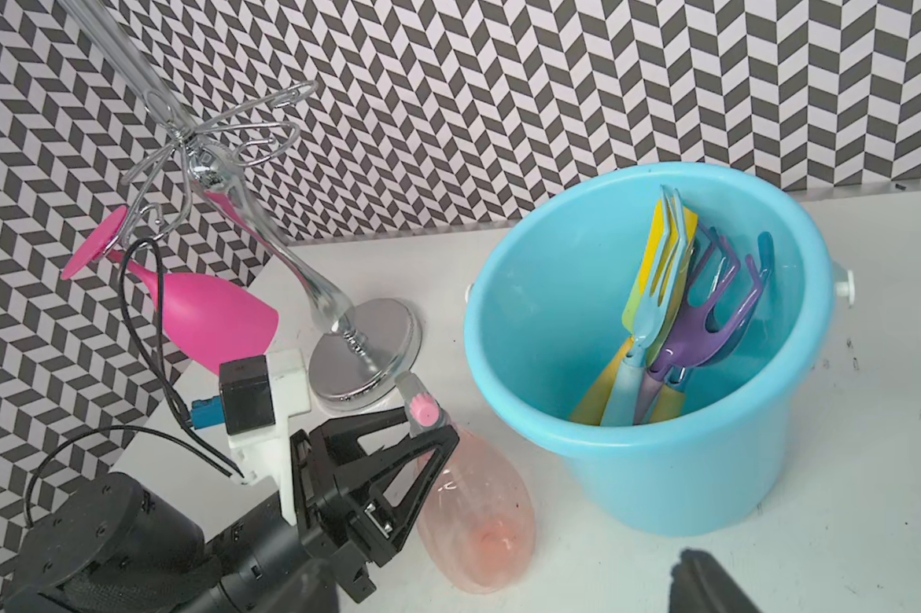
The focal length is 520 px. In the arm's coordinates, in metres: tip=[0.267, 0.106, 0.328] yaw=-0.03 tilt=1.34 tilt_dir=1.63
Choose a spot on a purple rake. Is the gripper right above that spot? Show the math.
Purple rake: at (699, 317)
Where the gripper would land: below the picture
Gap right in the picture ≈ 0.083 m
Gap up in the picture ≈ 0.222 m
Picture right, in the arm's axes = (cos(yaw), sin(yaw)) = (cos(-0.03), sin(-0.03)) = (1.000, -0.030)
Picture up, in the arm's axes = (-sin(yaw), cos(yaw)) = (0.030, 1.000)
Move = gap right * picture right + gap up * picture up = 0.083 * (1.000, -0.030) + 0.222 * (0.030, 1.000) = (0.090, 0.220) m
New position = tip + move = (0.267, 0.106) + (0.090, 0.220) = (0.357, 0.326) m
Length of the move = sqrt(0.090^2 + 0.220^2) = 0.238 m
Lined up (within 0.02 m)? 0.238 >= 0.02, so no
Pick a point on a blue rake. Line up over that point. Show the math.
Blue rake: at (762, 269)
Where the gripper would land: below the picture
Gap right in the picture ≈ 0.126 m
Gap up in the picture ≈ 0.226 m
Picture right, in the arm's axes = (cos(yaw), sin(yaw)) = (cos(-0.03), sin(-0.03)) = (1.000, -0.030)
Picture up, in the arm's axes = (-sin(yaw), cos(yaw)) = (0.030, 1.000)
Move = gap right * picture right + gap up * picture up = 0.126 * (1.000, -0.030) + 0.226 * (0.030, 1.000) = (0.133, 0.222) m
New position = tip + move = (0.267, 0.106) + (0.133, 0.222) = (0.400, 0.328) m
Length of the move = sqrt(0.133^2 + 0.222^2) = 0.259 m
Lined up before moving (within 0.02 m)? 0.259 >= 0.02, so no
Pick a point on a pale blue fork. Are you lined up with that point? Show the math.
Pale blue fork: at (646, 310)
Where the gripper would land: below the picture
Gap right in the picture ≈ 0.052 m
Gap up in the picture ≈ 0.239 m
Picture right, in the arm's axes = (cos(yaw), sin(yaw)) = (cos(-0.03), sin(-0.03)) = (1.000, -0.030)
Picture up, in the arm's axes = (-sin(yaw), cos(yaw)) = (0.030, 1.000)
Move = gap right * picture right + gap up * picture up = 0.052 * (1.000, -0.030) + 0.239 * (0.030, 1.000) = (0.059, 0.237) m
New position = tip + move = (0.267, 0.106) + (0.059, 0.237) = (0.326, 0.343) m
Length of the move = sqrt(0.059^2 + 0.237^2) = 0.244 m
Lined up (within 0.02 m)? 0.244 >= 0.02, so no
